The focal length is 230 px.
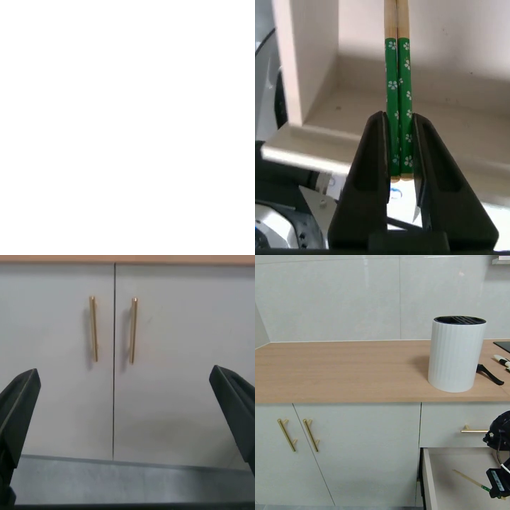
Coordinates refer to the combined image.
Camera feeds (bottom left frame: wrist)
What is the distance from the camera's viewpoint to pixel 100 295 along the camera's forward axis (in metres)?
0.440

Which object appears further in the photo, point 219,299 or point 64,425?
point 64,425

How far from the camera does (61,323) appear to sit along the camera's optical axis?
0.478 m

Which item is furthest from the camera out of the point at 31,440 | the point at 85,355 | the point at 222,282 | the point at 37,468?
the point at 37,468

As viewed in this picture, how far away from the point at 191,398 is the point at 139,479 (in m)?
0.437

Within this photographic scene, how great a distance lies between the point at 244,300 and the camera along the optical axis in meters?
0.446

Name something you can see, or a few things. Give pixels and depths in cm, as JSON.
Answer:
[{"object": "white cabinet doors", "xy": [25, 347], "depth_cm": 51.8}]

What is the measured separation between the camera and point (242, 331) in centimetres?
48.7

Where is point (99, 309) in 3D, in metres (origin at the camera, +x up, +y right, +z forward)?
(0.145, -0.057, 0.459)

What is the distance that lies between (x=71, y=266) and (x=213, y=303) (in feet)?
0.897

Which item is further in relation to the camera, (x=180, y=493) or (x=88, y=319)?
(x=180, y=493)

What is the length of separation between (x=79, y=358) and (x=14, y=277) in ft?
0.687

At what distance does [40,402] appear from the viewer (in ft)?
2.064

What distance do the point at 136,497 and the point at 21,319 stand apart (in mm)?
702

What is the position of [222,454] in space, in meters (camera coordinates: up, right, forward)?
(-0.236, 0.309, 0.770)

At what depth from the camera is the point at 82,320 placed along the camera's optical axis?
0.474 m

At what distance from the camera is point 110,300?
1.462ft

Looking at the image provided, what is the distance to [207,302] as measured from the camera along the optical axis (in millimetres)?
448
